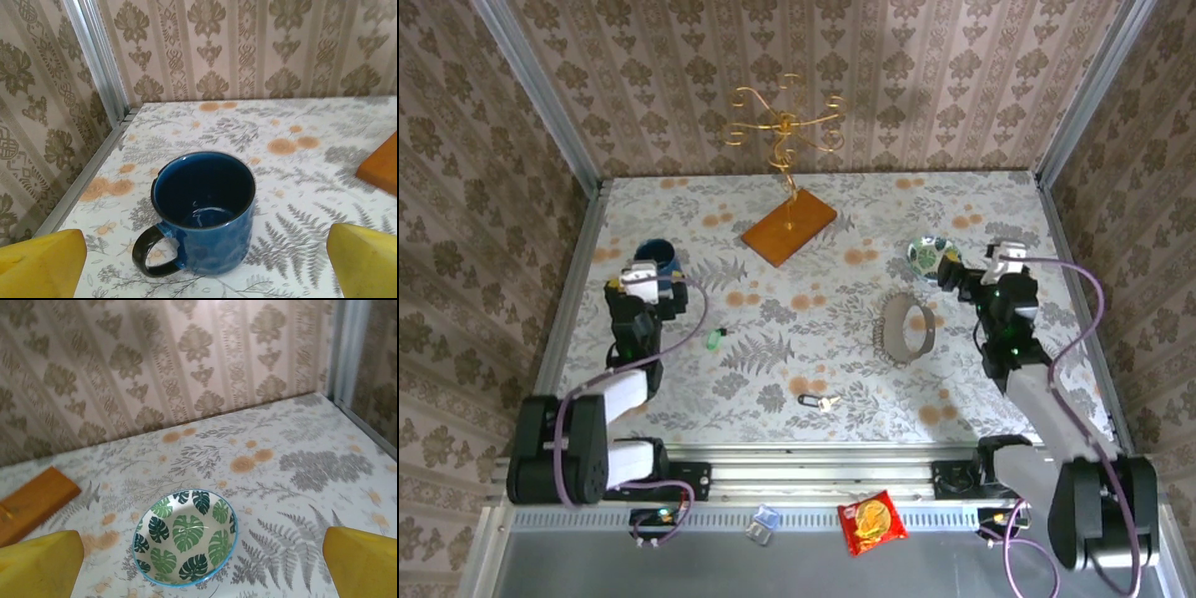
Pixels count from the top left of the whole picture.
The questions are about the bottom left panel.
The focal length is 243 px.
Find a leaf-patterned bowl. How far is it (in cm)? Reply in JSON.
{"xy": [186, 539], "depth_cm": 31.4}
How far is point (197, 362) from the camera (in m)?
0.490
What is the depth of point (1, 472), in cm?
56.9
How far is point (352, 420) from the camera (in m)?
0.469
